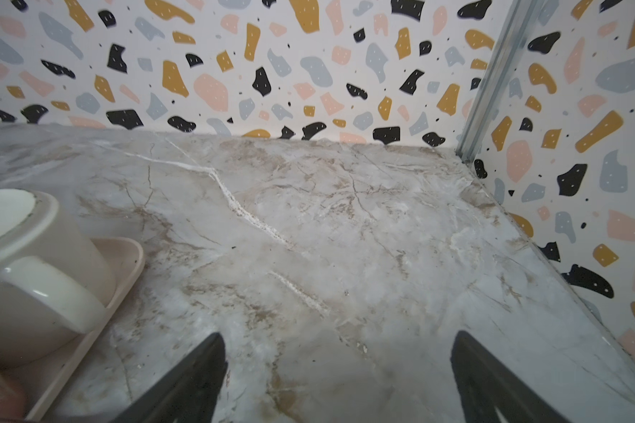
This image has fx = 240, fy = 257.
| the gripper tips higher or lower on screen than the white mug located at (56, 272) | Lower |
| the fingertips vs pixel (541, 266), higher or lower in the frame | Lower |
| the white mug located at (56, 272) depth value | 0.142m |
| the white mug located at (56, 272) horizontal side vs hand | Left |
